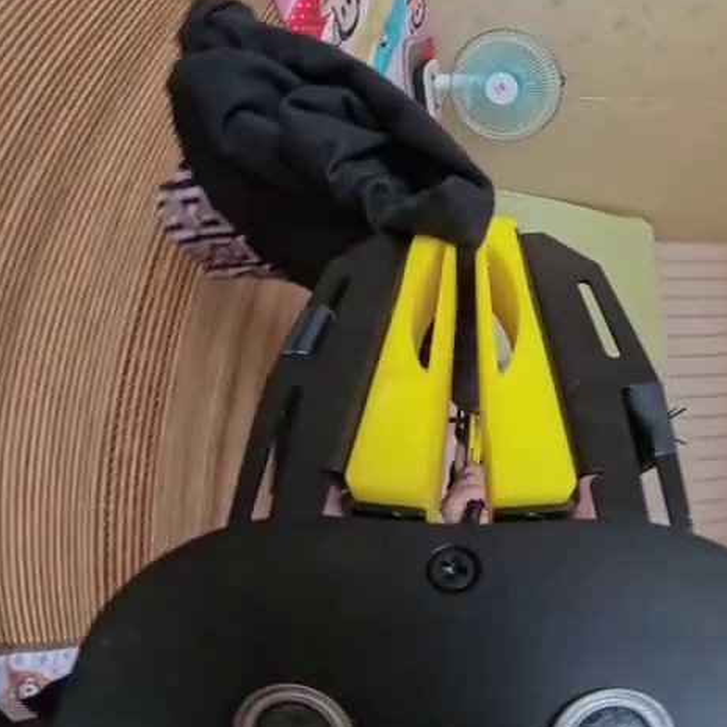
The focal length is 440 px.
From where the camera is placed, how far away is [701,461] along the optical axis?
251.7 centimetres

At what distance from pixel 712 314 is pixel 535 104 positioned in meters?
2.37

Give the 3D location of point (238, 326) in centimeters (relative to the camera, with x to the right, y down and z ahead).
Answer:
(-24.1, -6.2, 85.8)

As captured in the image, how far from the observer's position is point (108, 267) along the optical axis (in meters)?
0.55

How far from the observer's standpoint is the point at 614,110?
1.66 meters

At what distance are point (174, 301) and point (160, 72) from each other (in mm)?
341

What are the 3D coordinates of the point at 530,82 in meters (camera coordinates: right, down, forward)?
(0.587, -1.014, 1.292)

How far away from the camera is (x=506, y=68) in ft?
4.22

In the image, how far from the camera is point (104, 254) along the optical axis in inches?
21.17

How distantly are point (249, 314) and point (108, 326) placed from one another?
33.5 cm

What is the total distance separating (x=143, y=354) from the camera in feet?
2.13

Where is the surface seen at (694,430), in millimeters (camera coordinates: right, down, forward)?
(2230, 626, 2547)

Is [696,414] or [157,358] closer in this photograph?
[157,358]

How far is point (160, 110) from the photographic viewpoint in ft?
1.77

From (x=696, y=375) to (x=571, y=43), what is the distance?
2.46 meters

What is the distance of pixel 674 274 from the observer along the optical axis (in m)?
2.66

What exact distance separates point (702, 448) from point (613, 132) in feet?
7.51

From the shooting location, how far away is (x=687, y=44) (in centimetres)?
114.5

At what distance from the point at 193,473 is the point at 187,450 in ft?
0.18
